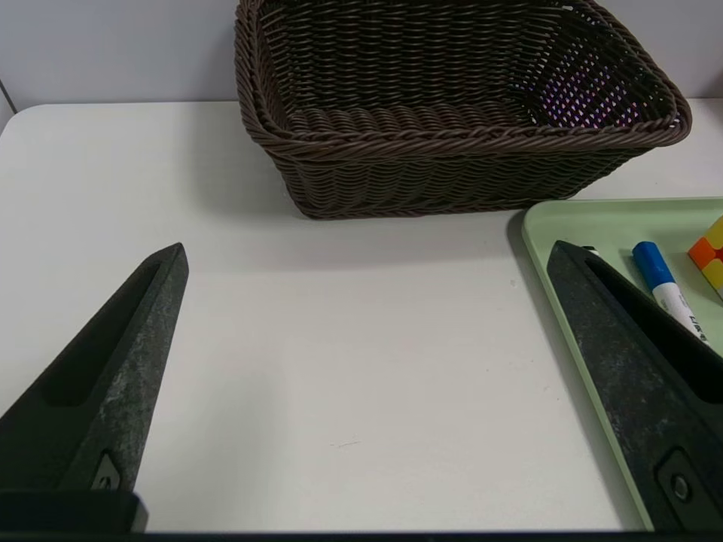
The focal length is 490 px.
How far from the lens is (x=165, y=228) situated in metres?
0.357

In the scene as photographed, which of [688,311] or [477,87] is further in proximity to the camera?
[477,87]

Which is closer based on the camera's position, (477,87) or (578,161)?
(578,161)

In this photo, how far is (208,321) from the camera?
313mm

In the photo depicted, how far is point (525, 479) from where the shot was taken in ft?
0.904

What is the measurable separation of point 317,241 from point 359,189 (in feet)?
0.175

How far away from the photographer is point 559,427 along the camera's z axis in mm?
295

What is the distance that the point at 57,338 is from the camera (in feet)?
0.967

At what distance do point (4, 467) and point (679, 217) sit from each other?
472mm

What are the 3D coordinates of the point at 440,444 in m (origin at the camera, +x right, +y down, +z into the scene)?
(0.044, 0.099, 0.281)

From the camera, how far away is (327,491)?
0.259 metres

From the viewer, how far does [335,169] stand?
307mm

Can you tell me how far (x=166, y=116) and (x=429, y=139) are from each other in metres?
0.273

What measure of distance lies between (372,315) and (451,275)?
0.069 metres

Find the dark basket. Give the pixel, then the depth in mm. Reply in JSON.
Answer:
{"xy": [448, 172], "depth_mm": 332}

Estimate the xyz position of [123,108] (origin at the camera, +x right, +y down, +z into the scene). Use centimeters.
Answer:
(-22.4, -15.3, 43.9)

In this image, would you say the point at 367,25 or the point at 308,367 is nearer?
the point at 308,367

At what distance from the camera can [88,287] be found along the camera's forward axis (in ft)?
1.046
